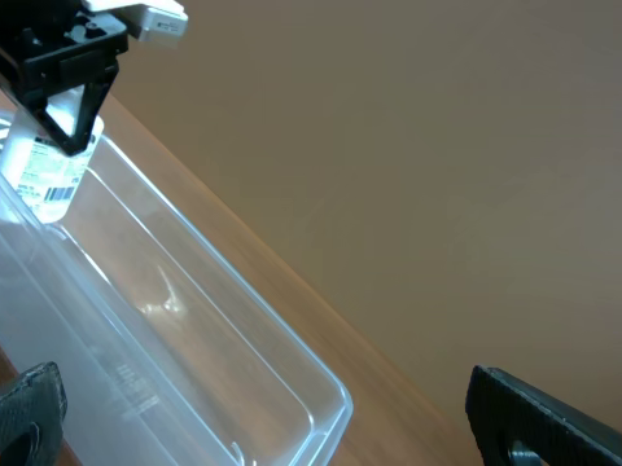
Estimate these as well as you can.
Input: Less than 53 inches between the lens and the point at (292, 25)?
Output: Yes
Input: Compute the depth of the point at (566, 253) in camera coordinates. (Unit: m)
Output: 0.533 meters
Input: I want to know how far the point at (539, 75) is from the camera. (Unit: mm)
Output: 505 millimeters
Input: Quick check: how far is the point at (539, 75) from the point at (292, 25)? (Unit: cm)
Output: 33.2 centimeters
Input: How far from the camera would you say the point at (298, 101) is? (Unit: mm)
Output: 625 millimeters
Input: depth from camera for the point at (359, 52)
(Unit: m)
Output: 0.579 meters
